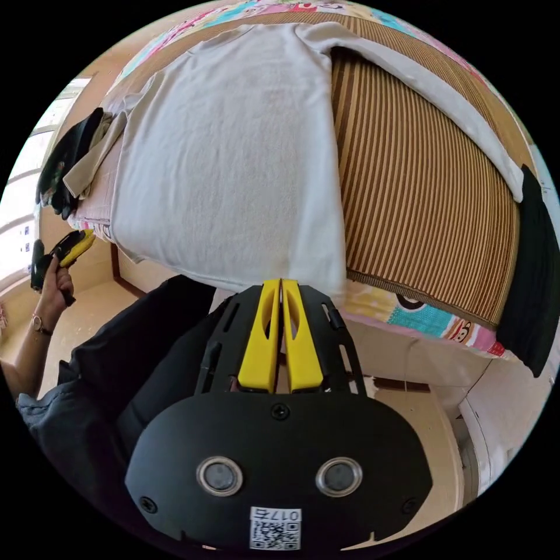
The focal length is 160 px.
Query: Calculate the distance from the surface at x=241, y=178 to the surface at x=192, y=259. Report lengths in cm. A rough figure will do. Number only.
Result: 14
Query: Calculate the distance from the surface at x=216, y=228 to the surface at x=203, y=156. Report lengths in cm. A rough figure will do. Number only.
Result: 11
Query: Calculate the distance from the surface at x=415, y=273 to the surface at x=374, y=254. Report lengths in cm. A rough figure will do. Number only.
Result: 7
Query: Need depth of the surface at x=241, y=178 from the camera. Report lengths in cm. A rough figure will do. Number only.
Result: 18
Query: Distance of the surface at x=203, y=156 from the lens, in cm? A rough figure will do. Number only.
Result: 18
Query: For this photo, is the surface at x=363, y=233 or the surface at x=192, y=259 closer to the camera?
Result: surface at x=363, y=233
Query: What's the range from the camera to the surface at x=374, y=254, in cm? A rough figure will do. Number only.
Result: 18
